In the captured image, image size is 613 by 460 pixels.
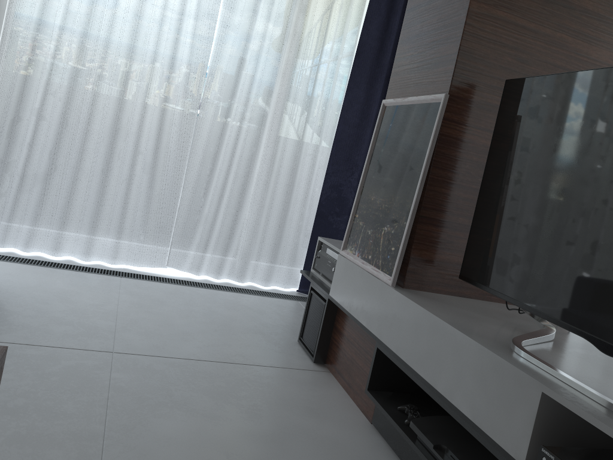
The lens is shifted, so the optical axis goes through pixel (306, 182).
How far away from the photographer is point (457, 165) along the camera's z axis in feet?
6.22

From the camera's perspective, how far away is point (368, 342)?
6.68ft

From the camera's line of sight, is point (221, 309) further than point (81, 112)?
No

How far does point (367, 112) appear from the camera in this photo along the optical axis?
355 cm

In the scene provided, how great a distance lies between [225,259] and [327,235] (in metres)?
0.69

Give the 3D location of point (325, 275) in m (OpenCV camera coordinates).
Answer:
(0.09, 0.45, 2.57)

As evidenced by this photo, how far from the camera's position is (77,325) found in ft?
7.17

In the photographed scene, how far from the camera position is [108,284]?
9.27 ft

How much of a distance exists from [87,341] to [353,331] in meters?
1.05

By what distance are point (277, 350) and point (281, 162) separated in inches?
55.0

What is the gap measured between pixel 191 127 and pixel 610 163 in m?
2.42

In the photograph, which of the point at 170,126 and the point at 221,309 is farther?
the point at 170,126

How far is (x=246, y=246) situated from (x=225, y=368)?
53.7 inches

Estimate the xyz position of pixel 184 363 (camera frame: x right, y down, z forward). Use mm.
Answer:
(-474, 701, 2049)

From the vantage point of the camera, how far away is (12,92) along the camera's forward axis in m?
2.96

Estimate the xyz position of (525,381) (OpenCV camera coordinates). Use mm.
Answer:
(499, 452, 1206)

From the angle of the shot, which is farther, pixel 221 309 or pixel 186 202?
pixel 186 202

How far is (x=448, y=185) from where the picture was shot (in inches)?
74.5

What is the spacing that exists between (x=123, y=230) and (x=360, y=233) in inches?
64.7

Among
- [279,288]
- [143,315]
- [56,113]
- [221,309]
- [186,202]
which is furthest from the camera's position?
[279,288]

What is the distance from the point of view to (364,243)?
2155mm

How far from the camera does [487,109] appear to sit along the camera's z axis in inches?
75.2

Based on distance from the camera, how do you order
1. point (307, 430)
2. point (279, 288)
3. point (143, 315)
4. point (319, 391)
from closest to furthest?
1. point (307, 430)
2. point (319, 391)
3. point (143, 315)
4. point (279, 288)
